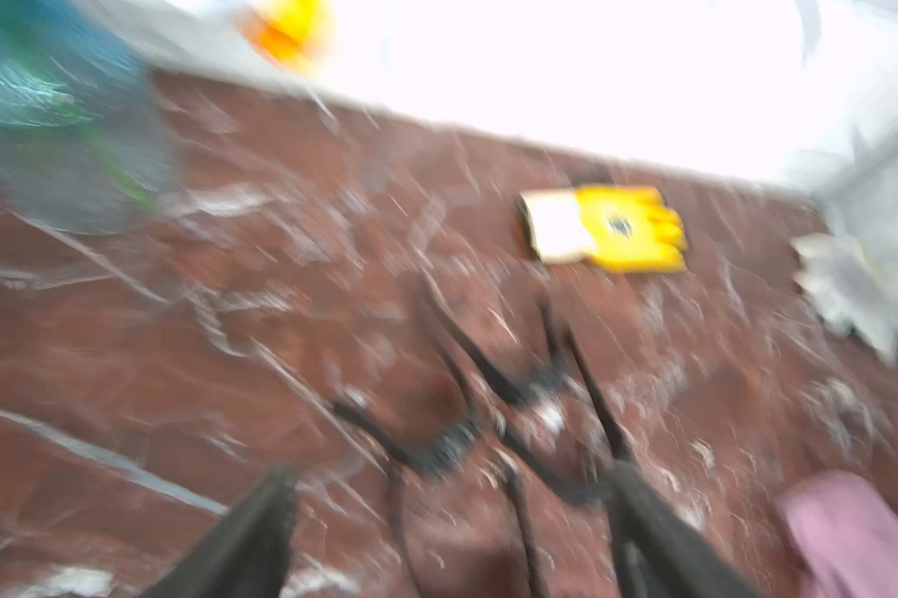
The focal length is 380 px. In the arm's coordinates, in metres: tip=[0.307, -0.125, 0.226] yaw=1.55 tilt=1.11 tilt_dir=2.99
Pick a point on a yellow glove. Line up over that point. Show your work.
Yellow glove: pixel (613, 227)
Where the gripper would land: (369, 533)
Error right in the image ~ 0.254 m
Error up in the image ~ 0.294 m
Image right, in the arm's axes = (cos(yaw), sin(yaw)) = (cos(1.55), sin(1.55)) = (0.021, 1.000)
Image up, in the arm's axes = (-sin(yaw), cos(yaw)) = (-1.000, 0.021)
Move = error right * image right + error up * image up = 0.254 * (0.021, 1.000) + 0.294 * (-1.000, 0.021) = (-0.289, 0.260) m
Goal = tip + move = (0.307, -0.125) + (-0.289, 0.260) = (0.018, 0.135) m
Length of the move = sqrt((-0.289)**2 + 0.260**2) = 0.389 m
Already lined up (within 0.02 m)? 0.389 >= 0.02, so no
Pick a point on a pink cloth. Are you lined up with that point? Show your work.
Pink cloth: pixel (871, 568)
Where the gripper would land: (369, 533)
Error right in the image ~ 0.404 m
Error up in the image ~ -0.020 m
Image right, in the arm's axes = (cos(yaw), sin(yaw)) = (cos(1.55), sin(1.55)) = (0.021, 1.000)
Image up, in the arm's axes = (-sin(yaw), cos(yaw)) = (-1.000, 0.021)
Move = error right * image right + error up * image up = 0.404 * (0.021, 1.000) + (-0.020) * (-1.000, 0.021) = (0.028, 0.404) m
Goal = tip + move = (0.307, -0.125) + (0.028, 0.404) = (0.335, 0.279) m
Length of the move = sqrt(0.028**2 + 0.404**2) = 0.405 m
Lined up (within 0.02 m)? 0.405 >= 0.02, so no
